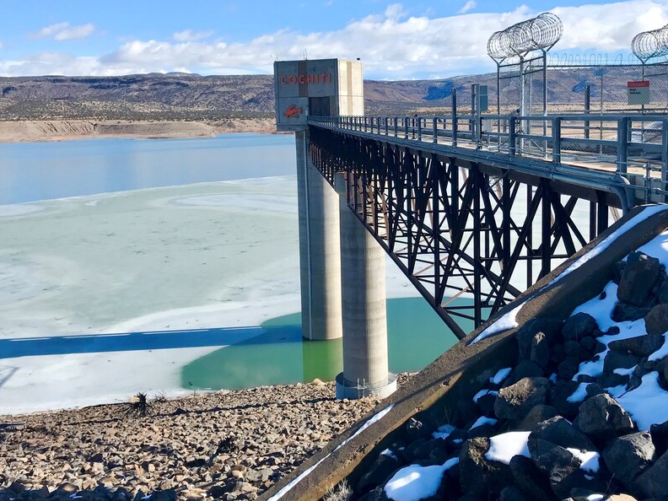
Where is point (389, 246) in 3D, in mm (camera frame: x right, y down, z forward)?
(1421, -101, 18125)

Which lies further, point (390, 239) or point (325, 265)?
point (325, 265)

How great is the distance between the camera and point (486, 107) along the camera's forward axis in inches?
591

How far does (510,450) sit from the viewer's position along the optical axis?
5.09 m

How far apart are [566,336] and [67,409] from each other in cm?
1808

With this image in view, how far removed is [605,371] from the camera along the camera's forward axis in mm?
5574

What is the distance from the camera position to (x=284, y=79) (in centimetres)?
3343

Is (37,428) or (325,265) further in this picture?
(325,265)

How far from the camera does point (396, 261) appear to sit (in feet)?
54.3

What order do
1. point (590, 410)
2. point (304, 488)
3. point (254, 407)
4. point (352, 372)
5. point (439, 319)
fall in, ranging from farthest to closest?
point (439, 319) → point (352, 372) → point (254, 407) → point (304, 488) → point (590, 410)

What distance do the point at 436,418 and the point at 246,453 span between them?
399 inches

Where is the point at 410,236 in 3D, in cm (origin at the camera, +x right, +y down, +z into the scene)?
(173, -32, 1597)

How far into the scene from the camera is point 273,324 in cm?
2982

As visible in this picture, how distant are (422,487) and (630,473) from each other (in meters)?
1.54

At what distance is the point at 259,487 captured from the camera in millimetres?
12609

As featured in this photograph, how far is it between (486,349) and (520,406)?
0.80 m

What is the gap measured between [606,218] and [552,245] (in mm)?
1628

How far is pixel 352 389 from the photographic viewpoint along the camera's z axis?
23.7 metres

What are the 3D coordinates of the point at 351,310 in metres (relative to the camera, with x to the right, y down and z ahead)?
(0.64, 2.18, 25.90)

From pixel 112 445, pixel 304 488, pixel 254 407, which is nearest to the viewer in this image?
pixel 304 488

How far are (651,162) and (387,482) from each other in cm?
435

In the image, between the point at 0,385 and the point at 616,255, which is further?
the point at 0,385

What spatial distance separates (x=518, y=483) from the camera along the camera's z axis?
4929 mm
